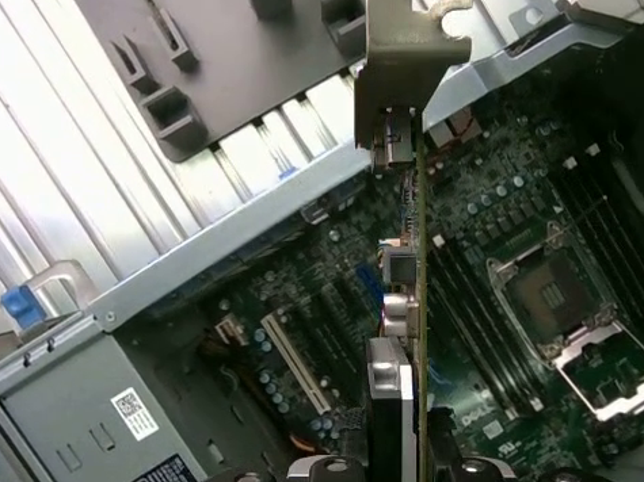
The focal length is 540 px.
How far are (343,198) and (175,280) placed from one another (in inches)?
3.99

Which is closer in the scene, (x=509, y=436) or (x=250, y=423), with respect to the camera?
(x=250, y=423)

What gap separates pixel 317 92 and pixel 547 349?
0.899ft

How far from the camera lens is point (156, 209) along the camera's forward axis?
1.450ft

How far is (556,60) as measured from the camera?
0.293 metres

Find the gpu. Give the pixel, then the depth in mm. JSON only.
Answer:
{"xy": [392, 389], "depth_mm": 131}

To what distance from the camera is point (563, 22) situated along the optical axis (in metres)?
0.274

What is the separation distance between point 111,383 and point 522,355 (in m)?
0.296

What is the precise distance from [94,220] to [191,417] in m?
0.217

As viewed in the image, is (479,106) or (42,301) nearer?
(42,301)

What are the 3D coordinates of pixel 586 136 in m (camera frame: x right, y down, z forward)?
(0.204, -0.081, 0.400)

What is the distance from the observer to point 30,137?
448mm

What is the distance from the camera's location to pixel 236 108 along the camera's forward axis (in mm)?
433

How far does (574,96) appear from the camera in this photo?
39.6 cm

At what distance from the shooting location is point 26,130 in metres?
0.448

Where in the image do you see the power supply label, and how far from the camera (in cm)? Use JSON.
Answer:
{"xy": [134, 412], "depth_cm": 27.4}

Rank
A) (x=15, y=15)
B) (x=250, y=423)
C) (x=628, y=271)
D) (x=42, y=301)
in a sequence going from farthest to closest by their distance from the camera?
(x=15, y=15), (x=628, y=271), (x=250, y=423), (x=42, y=301)

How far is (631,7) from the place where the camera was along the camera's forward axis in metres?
0.259

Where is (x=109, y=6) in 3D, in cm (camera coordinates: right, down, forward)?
(-16.5, -18.3, 43.5)
